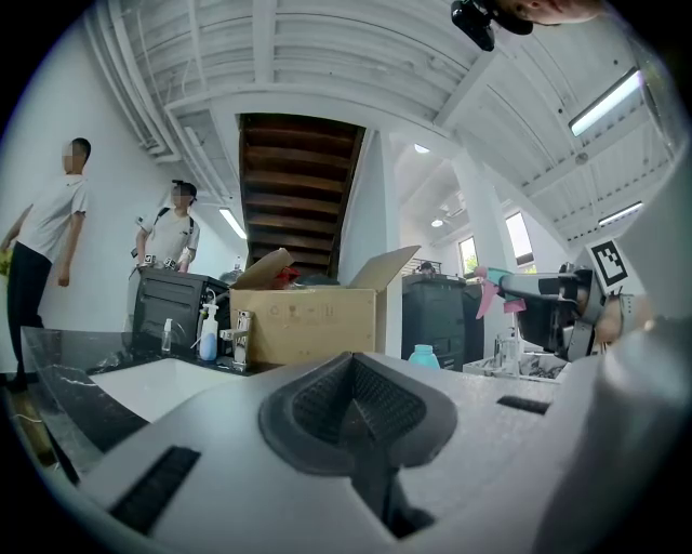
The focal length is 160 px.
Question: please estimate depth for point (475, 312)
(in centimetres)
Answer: 112.5 cm

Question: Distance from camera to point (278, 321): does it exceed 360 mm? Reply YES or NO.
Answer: YES

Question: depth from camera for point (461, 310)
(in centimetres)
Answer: 107.2 cm

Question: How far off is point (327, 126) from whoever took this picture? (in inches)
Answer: 51.7 in

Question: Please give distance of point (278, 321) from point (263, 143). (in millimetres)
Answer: 1903 mm

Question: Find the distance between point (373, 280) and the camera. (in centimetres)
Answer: 73.1 cm

